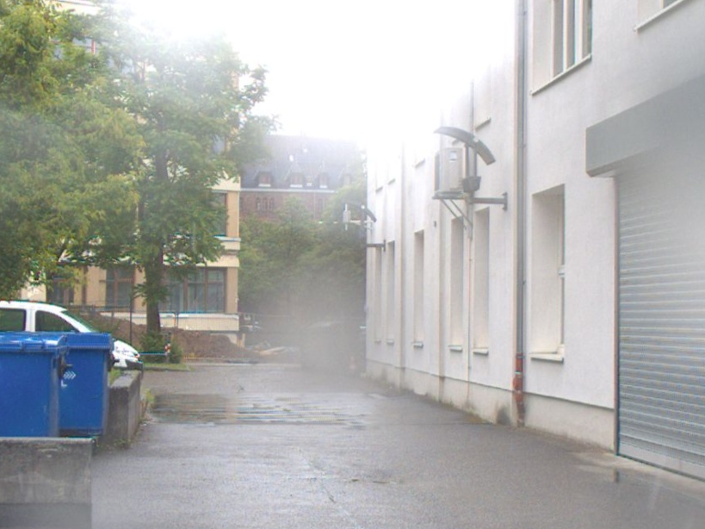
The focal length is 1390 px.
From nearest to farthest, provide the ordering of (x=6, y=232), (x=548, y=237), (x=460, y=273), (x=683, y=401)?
(x=683, y=401) < (x=6, y=232) < (x=548, y=237) < (x=460, y=273)

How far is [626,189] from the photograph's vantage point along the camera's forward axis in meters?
16.6

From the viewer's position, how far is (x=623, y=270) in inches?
659

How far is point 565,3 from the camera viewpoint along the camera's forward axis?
20570mm

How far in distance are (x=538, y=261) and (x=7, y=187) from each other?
7.80 m

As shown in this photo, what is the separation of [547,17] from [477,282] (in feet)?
16.3

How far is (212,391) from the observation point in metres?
30.8

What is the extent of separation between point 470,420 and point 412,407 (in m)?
2.66

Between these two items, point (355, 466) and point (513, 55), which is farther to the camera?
point (513, 55)

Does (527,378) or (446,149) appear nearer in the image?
(527,378)

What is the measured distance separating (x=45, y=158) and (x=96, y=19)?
29471mm

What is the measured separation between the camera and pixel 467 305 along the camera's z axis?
24.6 metres

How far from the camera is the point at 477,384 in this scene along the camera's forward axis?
24.0 m

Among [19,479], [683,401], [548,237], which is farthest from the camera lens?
[548,237]

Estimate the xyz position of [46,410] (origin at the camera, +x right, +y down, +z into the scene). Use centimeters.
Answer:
(-300, 137, 1351)

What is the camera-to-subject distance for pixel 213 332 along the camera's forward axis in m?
79.3

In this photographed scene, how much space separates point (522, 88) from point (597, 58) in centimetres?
351

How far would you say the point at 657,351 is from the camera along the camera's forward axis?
1551 centimetres

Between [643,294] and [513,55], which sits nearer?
[643,294]

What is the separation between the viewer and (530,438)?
18747mm

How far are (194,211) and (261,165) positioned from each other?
17.2 feet

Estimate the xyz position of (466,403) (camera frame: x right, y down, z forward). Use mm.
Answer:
(2029, 2370, 24830)

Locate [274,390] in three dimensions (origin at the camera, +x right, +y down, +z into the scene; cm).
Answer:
(-176, 269, 3093)
